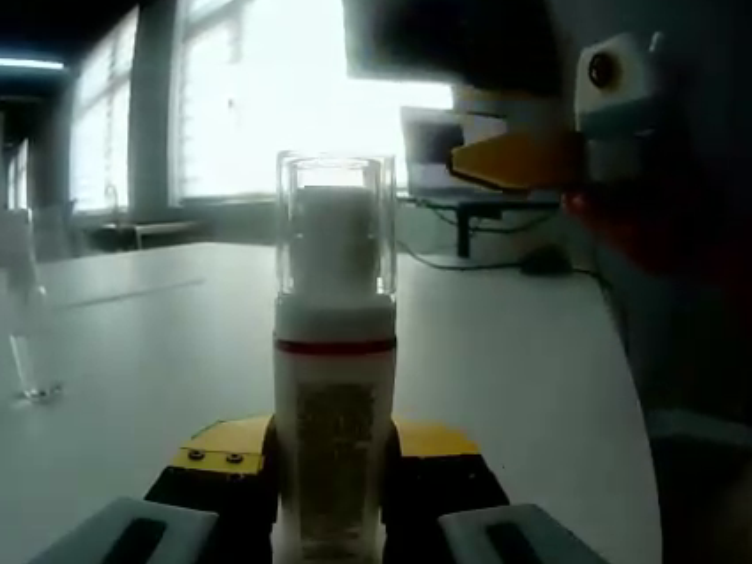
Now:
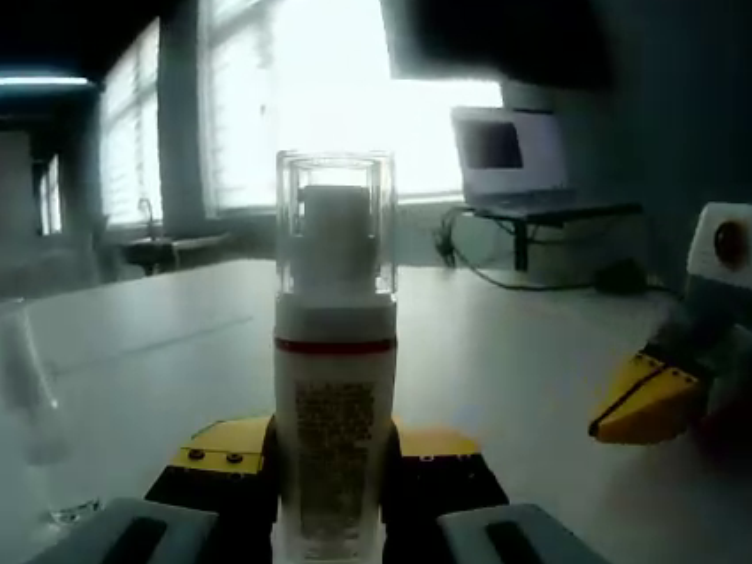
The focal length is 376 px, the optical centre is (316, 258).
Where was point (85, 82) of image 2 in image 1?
[61, 67]
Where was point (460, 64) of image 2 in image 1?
[413, 68]
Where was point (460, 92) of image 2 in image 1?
[415, 94]
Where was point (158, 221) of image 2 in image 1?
[123, 208]
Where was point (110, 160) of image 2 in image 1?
[80, 145]
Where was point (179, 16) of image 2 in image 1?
[157, 9]
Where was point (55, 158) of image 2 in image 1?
[25, 142]
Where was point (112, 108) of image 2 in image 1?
[85, 95]
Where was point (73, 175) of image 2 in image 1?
[43, 159]
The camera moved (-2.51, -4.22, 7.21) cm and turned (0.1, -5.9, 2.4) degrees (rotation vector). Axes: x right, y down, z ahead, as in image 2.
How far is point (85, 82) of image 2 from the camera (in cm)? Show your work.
In image 1: (61, 67)
Lens distortion: too large to triangulate
Depth: about 332.6 cm
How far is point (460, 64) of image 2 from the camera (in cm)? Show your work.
In image 1: (413, 68)
Lens distortion: too large to triangulate
Depth: about 74.3 cm
